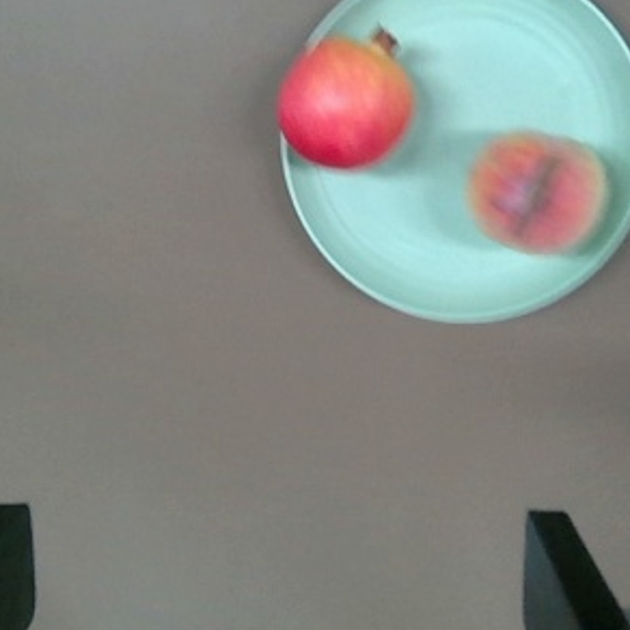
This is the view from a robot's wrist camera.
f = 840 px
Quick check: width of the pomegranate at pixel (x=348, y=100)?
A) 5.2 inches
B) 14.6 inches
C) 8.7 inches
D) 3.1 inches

D) 3.1 inches

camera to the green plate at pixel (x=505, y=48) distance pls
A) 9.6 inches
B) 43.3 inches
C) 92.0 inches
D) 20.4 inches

D) 20.4 inches

